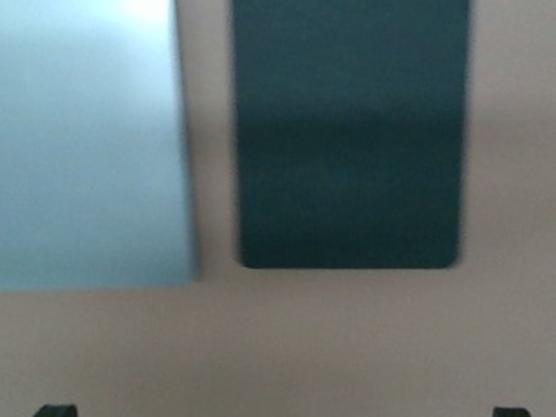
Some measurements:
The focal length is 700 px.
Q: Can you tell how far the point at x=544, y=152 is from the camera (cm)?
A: 48.2 centimetres
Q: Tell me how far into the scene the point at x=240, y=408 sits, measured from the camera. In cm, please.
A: 56.4 centimetres
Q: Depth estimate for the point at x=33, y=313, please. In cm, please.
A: 54.8 centimetres
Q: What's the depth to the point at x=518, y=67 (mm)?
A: 464 millimetres
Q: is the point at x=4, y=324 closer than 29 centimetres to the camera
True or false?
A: False
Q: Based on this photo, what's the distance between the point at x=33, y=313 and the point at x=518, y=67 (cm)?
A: 39.9 centimetres
